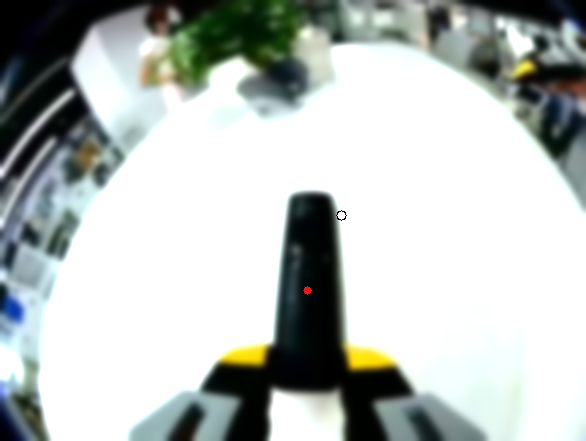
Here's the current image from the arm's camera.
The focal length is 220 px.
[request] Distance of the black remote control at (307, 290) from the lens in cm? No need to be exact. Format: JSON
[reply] {"answer_cm": 12}
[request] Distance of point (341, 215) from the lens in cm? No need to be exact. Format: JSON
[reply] {"answer_cm": 18}
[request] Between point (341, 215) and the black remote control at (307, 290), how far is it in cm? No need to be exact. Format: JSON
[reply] {"answer_cm": 8}
